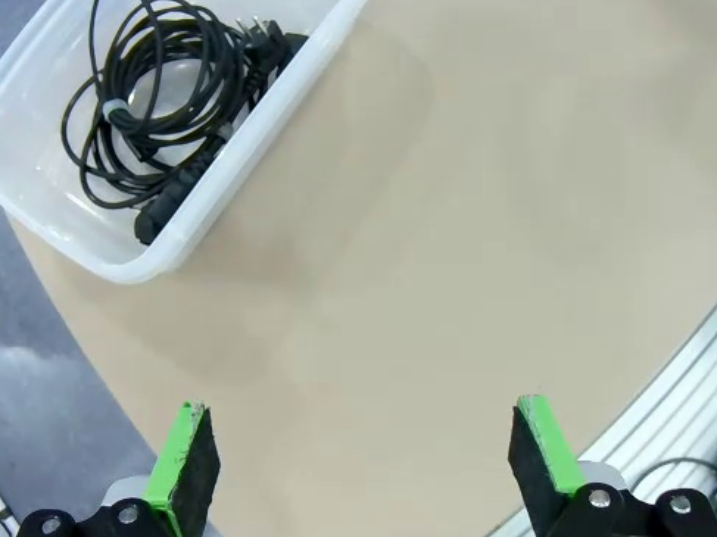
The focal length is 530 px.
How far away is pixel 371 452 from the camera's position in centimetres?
41.5

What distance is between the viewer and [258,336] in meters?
0.42

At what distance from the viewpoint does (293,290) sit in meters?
0.43

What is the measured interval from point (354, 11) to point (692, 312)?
414mm

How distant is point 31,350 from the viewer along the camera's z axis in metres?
1.25

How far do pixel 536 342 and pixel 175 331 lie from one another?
303 mm

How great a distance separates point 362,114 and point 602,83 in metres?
0.25

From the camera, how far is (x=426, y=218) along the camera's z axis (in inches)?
17.54

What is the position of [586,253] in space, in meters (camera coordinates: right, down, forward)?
(0.205, -0.014, 0.452)

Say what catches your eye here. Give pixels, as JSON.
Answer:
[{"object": "container", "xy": [320, 22]}]

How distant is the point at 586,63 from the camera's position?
0.48 metres

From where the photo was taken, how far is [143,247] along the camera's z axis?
0.41 meters

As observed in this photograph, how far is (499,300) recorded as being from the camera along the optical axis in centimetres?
44.0

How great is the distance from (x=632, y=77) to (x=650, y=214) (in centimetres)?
14.9

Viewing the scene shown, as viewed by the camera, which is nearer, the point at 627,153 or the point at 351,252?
the point at 351,252

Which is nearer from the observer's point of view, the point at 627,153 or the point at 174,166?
the point at 174,166

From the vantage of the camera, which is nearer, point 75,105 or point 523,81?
point 75,105

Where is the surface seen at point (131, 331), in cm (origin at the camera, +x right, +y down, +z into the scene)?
(-18.9, 5.2, 41.6)
